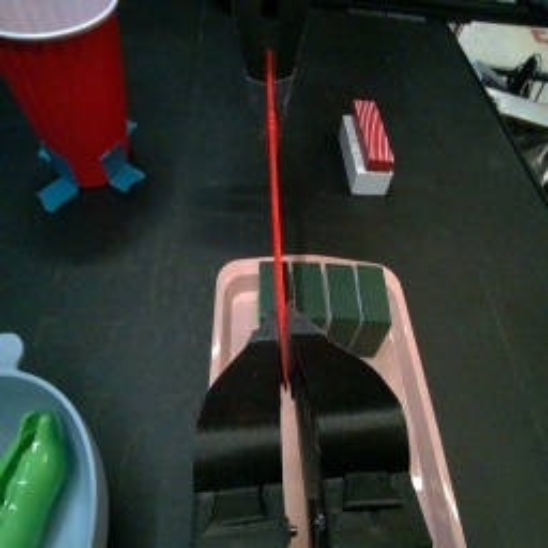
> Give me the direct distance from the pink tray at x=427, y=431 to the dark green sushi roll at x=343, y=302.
Around 8 cm.
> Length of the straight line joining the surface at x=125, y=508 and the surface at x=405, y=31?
Around 60 cm.
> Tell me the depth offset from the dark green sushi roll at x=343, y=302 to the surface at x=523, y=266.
Around 9 cm.
